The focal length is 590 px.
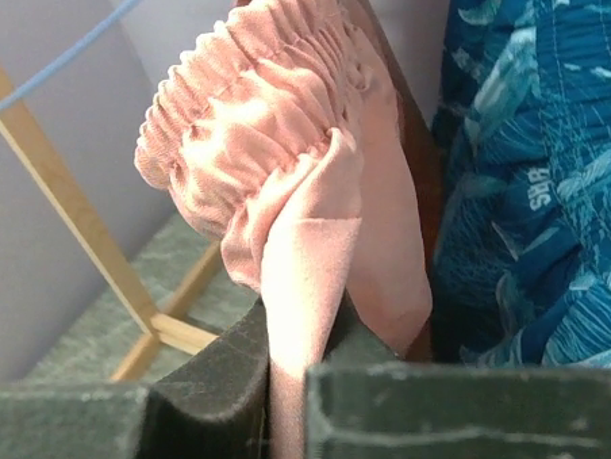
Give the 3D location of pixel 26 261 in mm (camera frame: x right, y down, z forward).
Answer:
(-310, 36, 668)

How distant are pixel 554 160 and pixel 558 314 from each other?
2.39 inches

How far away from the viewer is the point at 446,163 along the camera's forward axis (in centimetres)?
27.5

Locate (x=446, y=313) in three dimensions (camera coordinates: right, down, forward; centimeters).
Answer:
(6.3, 3.7, 26.1)

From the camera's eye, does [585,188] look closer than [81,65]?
Yes

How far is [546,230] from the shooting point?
0.684ft

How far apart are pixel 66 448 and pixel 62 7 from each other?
67.7 cm

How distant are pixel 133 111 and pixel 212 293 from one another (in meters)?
0.248

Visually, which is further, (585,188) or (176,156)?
(585,188)

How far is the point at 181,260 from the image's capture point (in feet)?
2.467

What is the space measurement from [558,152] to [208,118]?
15.2cm

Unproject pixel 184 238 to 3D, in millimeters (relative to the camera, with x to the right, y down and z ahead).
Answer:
(-158, 12, 779)

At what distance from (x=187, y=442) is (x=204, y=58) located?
8.9 centimetres

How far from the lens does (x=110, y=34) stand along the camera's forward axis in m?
0.679

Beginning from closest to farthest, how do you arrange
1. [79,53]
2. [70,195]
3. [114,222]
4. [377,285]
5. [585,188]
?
[377,285]
[585,188]
[70,195]
[79,53]
[114,222]

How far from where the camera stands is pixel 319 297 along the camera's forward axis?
0.098 metres

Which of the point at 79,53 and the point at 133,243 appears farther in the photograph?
the point at 133,243

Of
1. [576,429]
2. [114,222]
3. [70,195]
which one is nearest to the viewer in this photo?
[576,429]

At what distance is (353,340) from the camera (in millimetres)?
94

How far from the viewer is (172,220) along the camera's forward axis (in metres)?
0.809

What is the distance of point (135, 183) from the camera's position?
77.7 centimetres

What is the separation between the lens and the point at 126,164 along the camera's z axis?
0.754 m

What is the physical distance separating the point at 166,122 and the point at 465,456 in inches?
4.09
